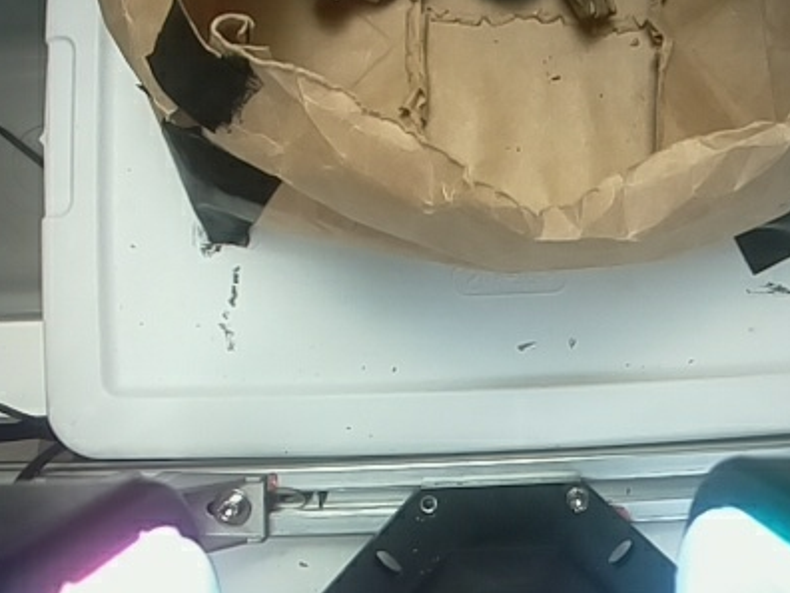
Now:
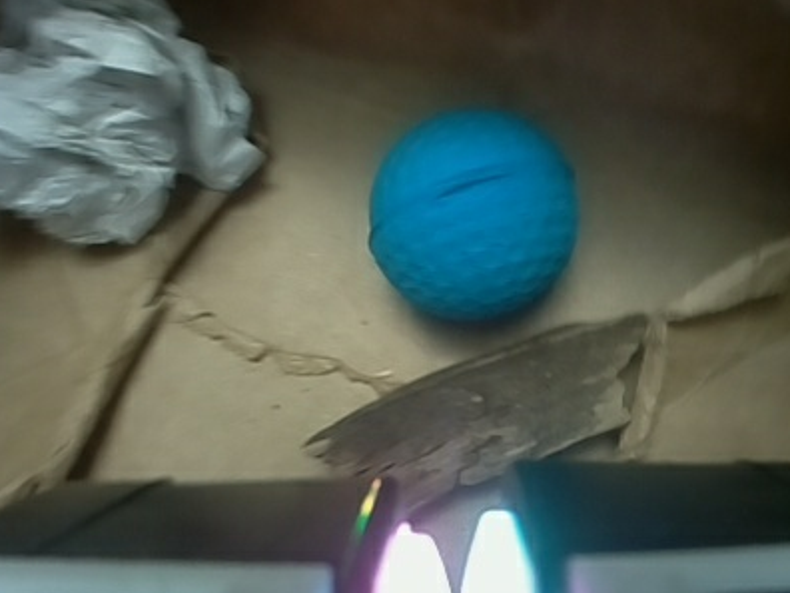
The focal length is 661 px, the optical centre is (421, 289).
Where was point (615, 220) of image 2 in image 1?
out of view
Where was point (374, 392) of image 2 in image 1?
[537, 20]
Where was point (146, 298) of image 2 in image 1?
[416, 13]
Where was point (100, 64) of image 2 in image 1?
out of view
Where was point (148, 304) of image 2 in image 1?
[418, 15]
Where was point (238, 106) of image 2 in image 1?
out of view
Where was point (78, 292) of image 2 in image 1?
[380, 24]
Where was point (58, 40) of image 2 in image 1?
out of view
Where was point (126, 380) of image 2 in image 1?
[421, 55]
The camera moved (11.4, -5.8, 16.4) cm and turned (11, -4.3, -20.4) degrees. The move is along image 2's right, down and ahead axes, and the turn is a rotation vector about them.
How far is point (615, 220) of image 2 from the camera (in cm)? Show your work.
Same point in image 1: out of view, so can't triangulate
Depth by eye ≈ 14.6 cm
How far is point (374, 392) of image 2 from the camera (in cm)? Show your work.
Same point in image 1: (537, 20)
Lens distortion: small
Corrected for the turn = (537, 20) rotated by (-11, 4.3, 20.4) degrees = (644, 215)
Parallax in x = 644 − 374 = 270 px
Pixels from centre = 644 − 421 = 223 px
Depth = (focal length × move right − pixels from centre × move ahead) / parallax = (661 × 11.4 − 223 × 16.4) / 270 = (7535.4 − 3657.2) / 270 = 3878.2 / 270 = 14.4 cm
